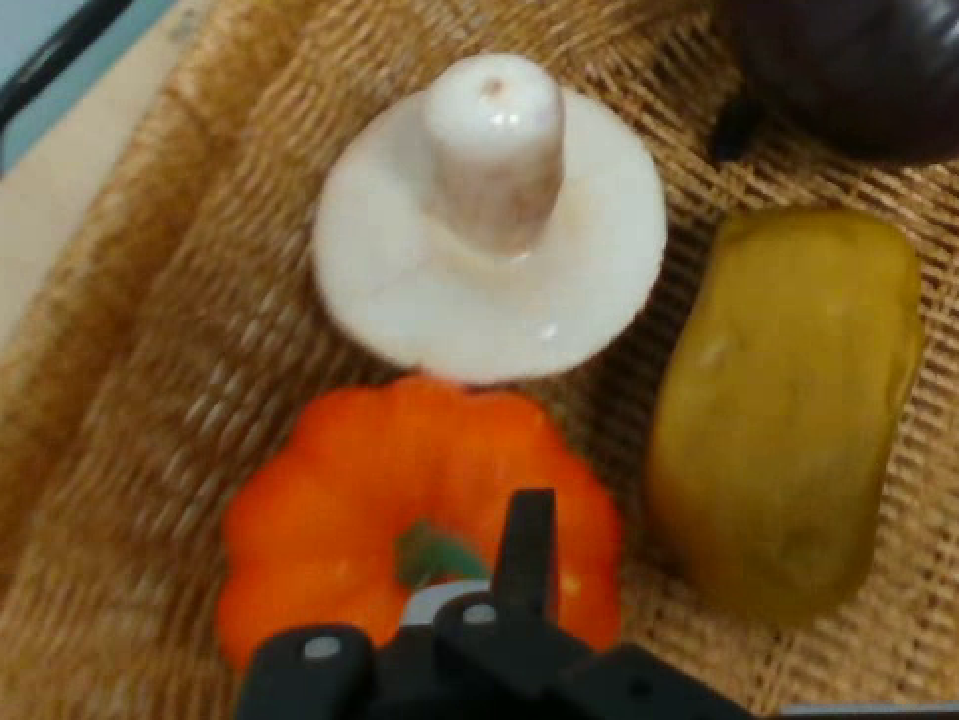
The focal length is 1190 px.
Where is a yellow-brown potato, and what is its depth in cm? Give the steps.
Pixel: (791, 404)
Edge pixels: (731, 615), (829, 208)
Span in pixels = sqrt((829 - 731)^2 + (615 - 208)^2) = 419 px
Actual span: about 9.1 cm
Depth = focal length * actual span / span in pixels = 1190 * 9.1 / 419 = 25.8 cm
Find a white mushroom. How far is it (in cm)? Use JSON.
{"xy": [495, 228], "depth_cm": 24.9}
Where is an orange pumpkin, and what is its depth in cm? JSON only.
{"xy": [414, 531], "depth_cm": 22.8}
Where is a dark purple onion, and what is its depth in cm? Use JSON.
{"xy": [886, 18], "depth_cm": 24.3}
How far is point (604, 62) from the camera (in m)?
0.317
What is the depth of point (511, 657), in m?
0.128
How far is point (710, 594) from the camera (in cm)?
25.4
